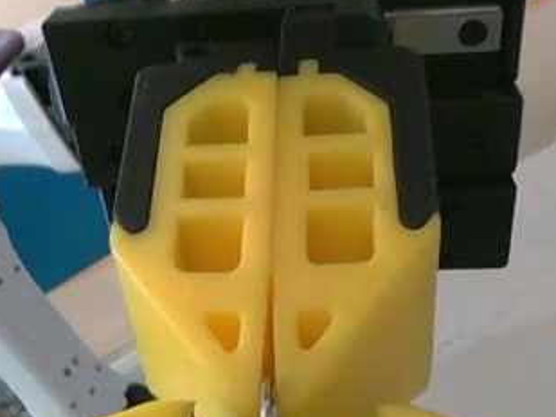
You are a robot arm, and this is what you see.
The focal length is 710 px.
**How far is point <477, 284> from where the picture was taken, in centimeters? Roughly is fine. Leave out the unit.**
65

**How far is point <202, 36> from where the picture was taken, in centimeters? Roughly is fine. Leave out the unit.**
14

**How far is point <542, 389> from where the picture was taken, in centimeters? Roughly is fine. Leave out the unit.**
52

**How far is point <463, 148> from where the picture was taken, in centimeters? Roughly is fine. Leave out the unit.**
16

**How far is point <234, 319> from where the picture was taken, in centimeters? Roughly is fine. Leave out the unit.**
10

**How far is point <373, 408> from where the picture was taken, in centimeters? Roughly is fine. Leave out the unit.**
11

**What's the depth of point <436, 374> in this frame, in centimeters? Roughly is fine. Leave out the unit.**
59

